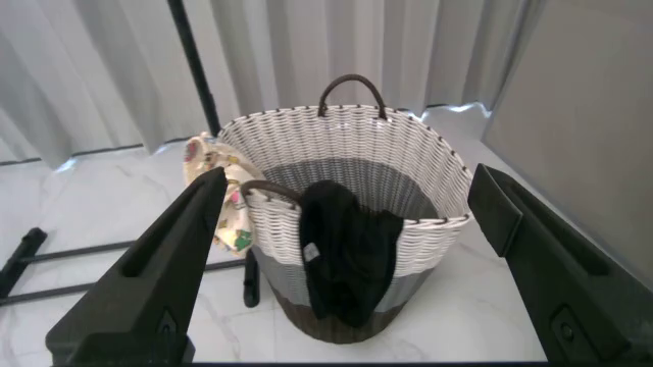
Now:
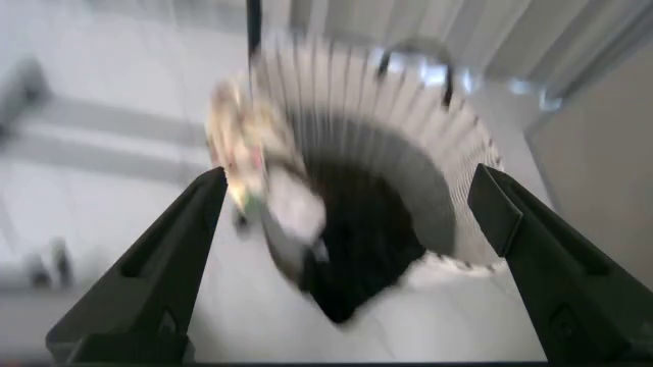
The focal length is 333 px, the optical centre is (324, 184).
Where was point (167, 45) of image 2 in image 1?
[146, 169]
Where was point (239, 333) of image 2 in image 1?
out of view
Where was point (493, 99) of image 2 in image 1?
[442, 122]
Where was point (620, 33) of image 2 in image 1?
[514, 38]
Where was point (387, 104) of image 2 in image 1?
[338, 136]
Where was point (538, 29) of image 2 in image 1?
[450, 55]
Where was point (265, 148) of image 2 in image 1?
[239, 183]
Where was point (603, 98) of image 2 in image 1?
[523, 84]
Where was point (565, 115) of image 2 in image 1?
[503, 110]
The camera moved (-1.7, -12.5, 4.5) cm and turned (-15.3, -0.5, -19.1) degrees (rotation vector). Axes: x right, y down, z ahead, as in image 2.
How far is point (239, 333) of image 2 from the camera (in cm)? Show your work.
In image 1: out of view, so can't triangulate
Estimated depth ≈ 75.0 cm
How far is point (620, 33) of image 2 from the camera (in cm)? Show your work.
In image 1: (514, 38)
Lens distortion: small
With the camera's turn undone = (514, 38) rotated by (15.3, 0.5, 19.1) degrees = (604, 4)
Disparity in y = 4 - 33 = -29 px
Pixels from centre = 4 - 184 = -180 px
Depth = (focal length · move down - pixels from centre · move ahead) / disparity = (333 · (-12.5) - (-180) · 4.5) / (-29) = (-4162.5 - (-810)) / (-29) = -3352.5 / (-29) = 115.6 cm
